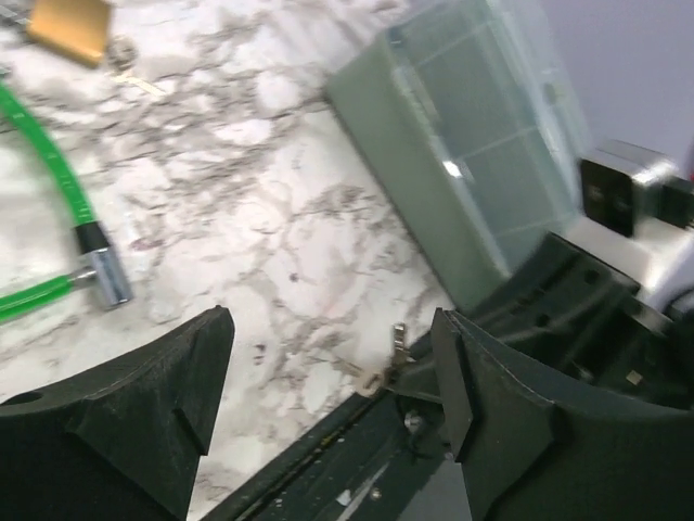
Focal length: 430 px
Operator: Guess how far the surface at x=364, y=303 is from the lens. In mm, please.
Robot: 500
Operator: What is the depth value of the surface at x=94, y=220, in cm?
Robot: 28.2
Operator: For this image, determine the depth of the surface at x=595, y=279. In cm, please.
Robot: 21.6
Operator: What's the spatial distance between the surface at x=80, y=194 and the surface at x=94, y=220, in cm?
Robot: 2.0
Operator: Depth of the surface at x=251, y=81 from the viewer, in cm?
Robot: 43.2
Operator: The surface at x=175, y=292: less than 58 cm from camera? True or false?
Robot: true
